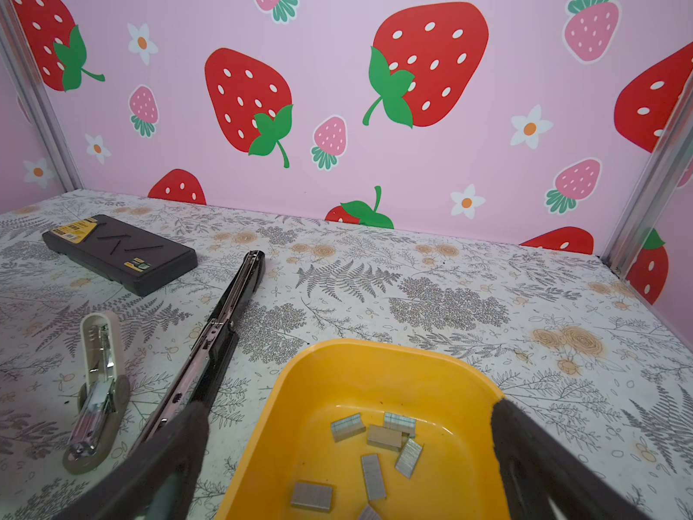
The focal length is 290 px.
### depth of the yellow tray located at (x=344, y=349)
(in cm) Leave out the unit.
24.0

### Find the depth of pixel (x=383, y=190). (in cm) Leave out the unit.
58.2

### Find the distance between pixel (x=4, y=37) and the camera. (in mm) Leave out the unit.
569

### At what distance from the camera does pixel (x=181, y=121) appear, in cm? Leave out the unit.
60.9

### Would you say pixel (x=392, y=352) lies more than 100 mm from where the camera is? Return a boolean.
True

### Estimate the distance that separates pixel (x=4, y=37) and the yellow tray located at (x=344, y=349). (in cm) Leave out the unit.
88.7

